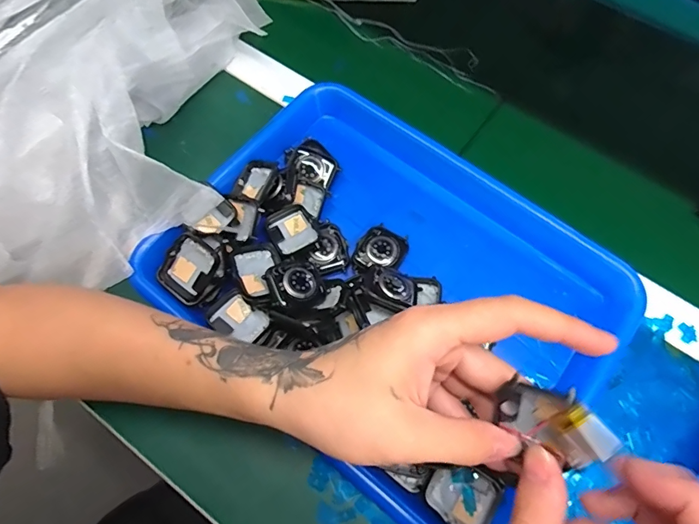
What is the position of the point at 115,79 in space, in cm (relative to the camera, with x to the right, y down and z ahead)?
(-16.5, -12.9, 30.7)

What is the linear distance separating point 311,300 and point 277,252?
1.93 inches

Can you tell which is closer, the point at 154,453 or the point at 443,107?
the point at 154,453

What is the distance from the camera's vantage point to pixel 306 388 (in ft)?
0.675

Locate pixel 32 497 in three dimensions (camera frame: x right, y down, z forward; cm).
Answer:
(-65.6, 48.8, 90.1)

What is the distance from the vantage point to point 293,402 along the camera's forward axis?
207mm

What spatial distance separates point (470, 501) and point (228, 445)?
174mm

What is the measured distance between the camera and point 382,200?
1.260 feet

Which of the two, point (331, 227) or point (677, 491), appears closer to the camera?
point (677, 491)

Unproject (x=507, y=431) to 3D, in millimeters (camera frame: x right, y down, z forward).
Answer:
(76, 81, 209)

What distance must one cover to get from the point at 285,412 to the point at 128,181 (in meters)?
0.234

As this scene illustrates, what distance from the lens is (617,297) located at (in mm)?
329

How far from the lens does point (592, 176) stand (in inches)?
16.04

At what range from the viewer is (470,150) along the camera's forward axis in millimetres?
416

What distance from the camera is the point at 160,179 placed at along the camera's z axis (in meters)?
0.326

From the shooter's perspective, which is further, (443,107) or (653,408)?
(443,107)

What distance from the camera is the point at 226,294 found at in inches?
13.15

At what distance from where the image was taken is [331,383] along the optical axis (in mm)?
201

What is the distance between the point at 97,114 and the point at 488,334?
29.3cm

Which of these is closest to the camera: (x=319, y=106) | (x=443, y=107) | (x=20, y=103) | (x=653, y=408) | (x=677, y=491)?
(x=677, y=491)

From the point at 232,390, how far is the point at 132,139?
0.697 ft

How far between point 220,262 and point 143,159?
0.306ft

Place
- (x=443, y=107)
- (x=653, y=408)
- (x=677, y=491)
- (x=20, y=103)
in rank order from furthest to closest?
(x=443, y=107)
(x=653, y=408)
(x=20, y=103)
(x=677, y=491)
